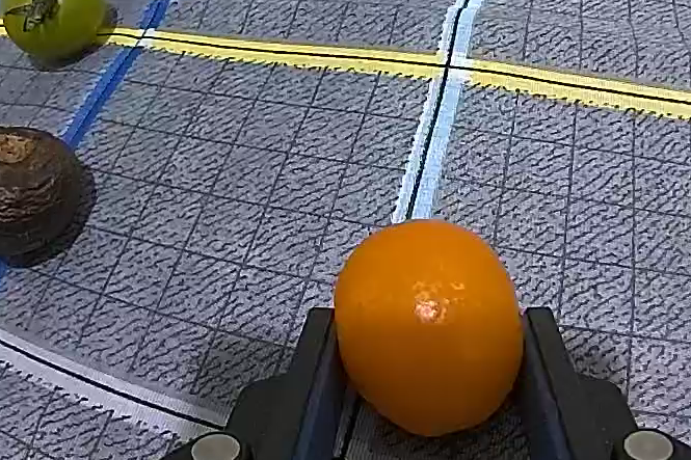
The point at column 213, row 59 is 0.0 inches above the table.
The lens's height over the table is 4.9 inches.
